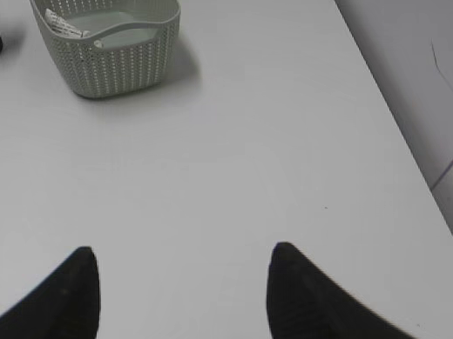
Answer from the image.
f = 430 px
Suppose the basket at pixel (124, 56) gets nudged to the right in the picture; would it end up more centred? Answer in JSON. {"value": "yes"}
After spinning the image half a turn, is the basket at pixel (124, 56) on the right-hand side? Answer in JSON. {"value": "yes"}
